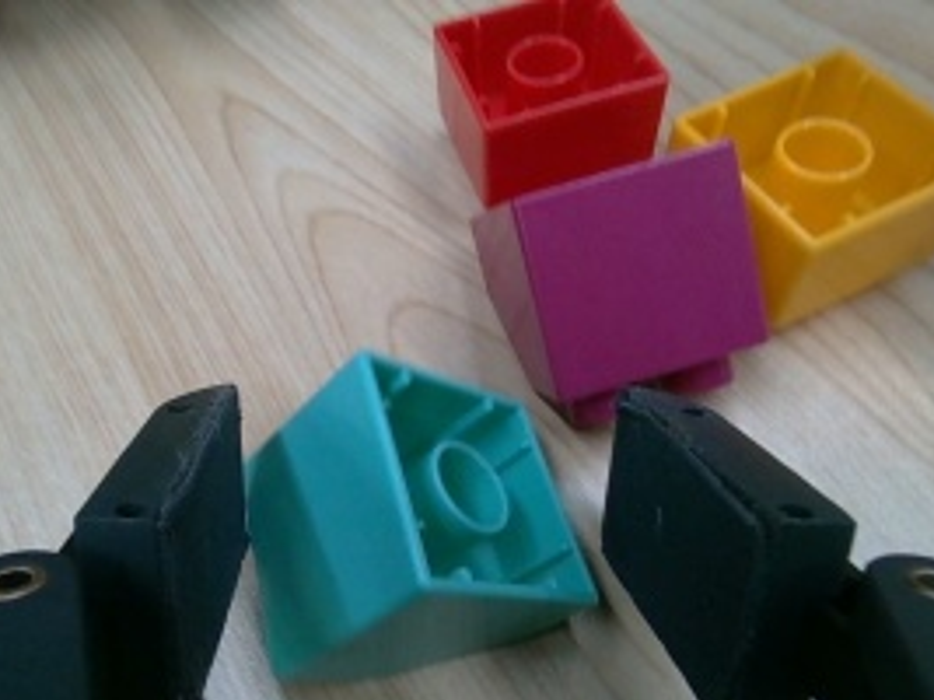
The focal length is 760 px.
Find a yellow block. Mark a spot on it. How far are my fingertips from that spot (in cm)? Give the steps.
Where the fingertips would meet: at (425, 464), depth: about 11.2 cm
Yellow block: at (830, 180), depth: about 10.8 cm
Ahead = object depth - fingertip depth = 10.8 - 11.2 = -0.4 cm
Right of the fingertips: about 5.8 cm
Down from the fingertips: about -4.1 cm
Distance = sqrt(ahead^2 + right^2 + down^2) = sqrt((-0.4)^2 + 5.8^2 + (-4.1)^2) = 7.1 cm
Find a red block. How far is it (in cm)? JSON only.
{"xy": [543, 92], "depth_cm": 12.9}
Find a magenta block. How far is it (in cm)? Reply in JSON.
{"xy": [631, 267], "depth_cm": 10.3}
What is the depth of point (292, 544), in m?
0.094
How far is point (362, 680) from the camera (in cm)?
10.3
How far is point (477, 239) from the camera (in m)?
0.130
